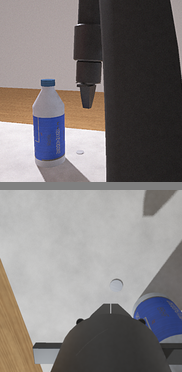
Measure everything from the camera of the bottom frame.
> How far off is the bottle at (176, 332) from the fingertips in each gripper direction?
65 mm to the right, 25 mm down and 8 mm forward
> Along the viewing direction, how far away is the coin at (116, 285)?
278 mm
> Compute the lateral displacement of the coin at (116, 285) from the center of the fingertips.
8 mm to the right
